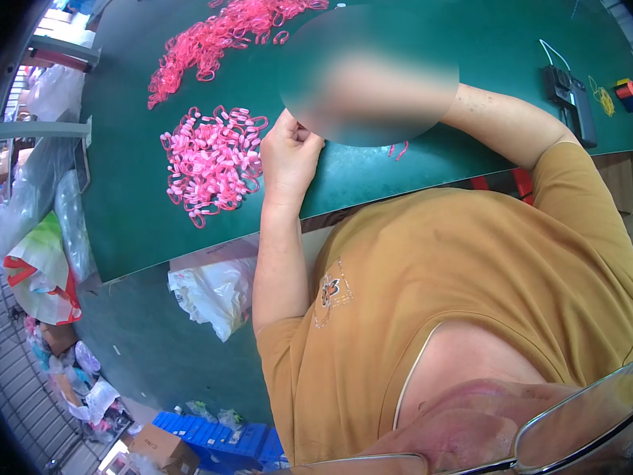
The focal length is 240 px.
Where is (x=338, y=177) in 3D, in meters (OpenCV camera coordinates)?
(0.032, -0.087, 0.345)

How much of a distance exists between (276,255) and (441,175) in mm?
265

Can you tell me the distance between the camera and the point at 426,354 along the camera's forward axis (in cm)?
16.1

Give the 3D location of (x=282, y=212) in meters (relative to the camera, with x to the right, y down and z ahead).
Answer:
(-0.043, -0.031, 0.302)

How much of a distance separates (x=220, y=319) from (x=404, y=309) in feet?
2.338

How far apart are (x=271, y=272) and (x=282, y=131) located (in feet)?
0.619

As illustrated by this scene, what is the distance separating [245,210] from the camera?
382 millimetres

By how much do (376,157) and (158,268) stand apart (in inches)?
63.98

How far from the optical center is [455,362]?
141 mm

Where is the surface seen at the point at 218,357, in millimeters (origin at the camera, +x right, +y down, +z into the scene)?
(-719, 852, 1498)

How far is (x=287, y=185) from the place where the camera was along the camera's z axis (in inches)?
11.33

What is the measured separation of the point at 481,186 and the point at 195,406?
9.762 feet

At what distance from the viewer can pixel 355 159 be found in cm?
33.6

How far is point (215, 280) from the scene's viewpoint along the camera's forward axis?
829 millimetres

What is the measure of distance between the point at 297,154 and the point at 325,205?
101mm

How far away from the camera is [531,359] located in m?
0.100

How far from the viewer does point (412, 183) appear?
329 mm

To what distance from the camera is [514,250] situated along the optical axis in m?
0.154
